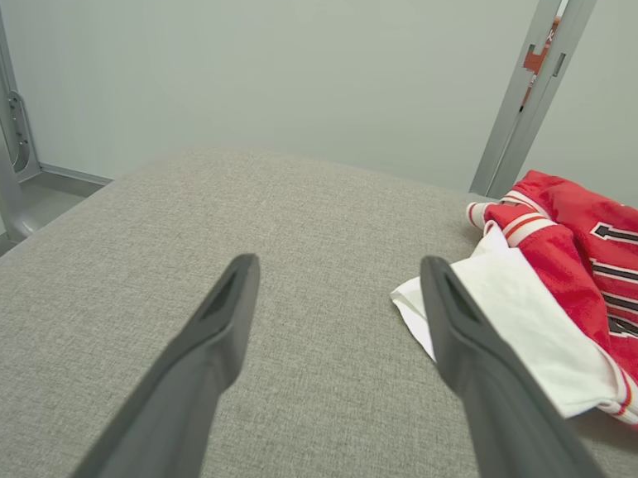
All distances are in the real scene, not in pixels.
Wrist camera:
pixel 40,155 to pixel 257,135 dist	54 cm
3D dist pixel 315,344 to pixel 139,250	15 cm
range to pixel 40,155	94 cm
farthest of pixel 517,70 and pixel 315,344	Pixel 517,70
